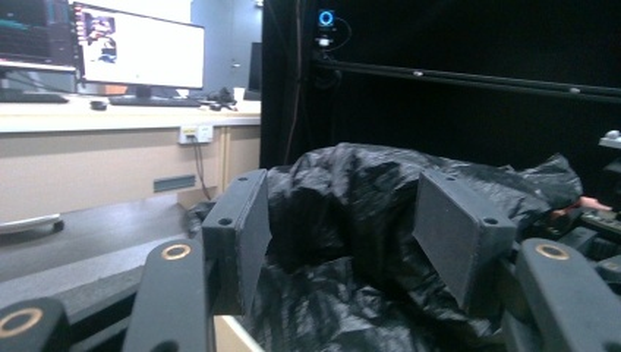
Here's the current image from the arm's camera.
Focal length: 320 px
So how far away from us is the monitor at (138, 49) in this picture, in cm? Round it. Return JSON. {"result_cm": 165}
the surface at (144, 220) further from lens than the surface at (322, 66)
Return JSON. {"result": true}
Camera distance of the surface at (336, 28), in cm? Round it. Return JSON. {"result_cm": 155}
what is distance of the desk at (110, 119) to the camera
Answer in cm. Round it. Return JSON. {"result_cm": 133}
